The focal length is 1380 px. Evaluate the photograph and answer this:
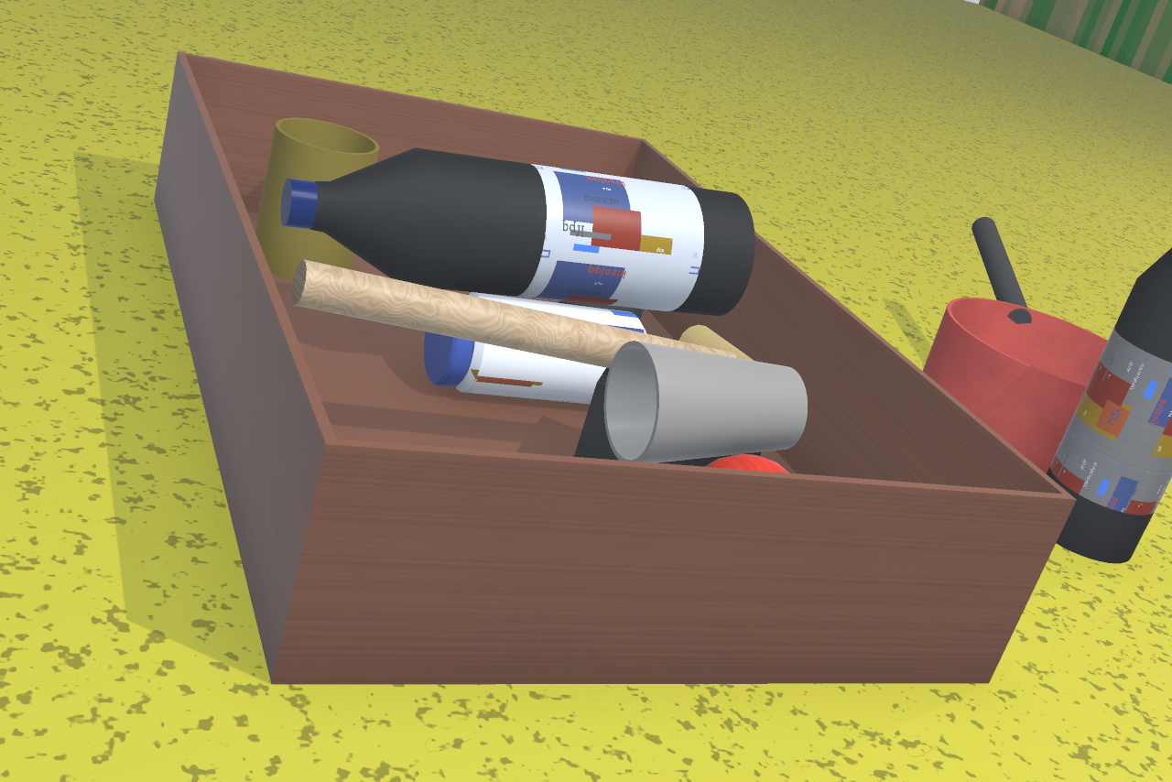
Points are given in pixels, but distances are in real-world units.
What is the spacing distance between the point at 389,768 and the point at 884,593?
275 millimetres

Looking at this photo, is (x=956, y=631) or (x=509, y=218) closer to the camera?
(x=956, y=631)

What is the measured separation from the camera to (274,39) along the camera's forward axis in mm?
1703

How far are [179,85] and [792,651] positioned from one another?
0.623m

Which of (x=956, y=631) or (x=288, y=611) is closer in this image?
(x=288, y=611)

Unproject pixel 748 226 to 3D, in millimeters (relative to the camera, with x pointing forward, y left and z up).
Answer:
(943, -111, 112)

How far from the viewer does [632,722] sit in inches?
25.38

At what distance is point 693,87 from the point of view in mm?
2212

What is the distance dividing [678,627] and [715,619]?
0.019 meters

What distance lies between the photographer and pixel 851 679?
727mm

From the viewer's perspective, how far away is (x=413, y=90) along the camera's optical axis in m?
1.665

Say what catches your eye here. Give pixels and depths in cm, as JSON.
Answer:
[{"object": "cup", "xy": [699, 405], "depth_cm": 73.5}, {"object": "hammer", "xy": [478, 317], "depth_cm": 77.4}]

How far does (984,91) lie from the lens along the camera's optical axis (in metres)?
3.240

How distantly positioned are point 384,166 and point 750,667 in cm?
38.6

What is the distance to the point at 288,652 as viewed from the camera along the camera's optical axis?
0.593 m

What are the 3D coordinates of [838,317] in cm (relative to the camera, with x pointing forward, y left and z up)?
(91.9, -16.8, 4.9)

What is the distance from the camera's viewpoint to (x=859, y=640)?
0.715 metres

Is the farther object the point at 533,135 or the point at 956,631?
the point at 533,135
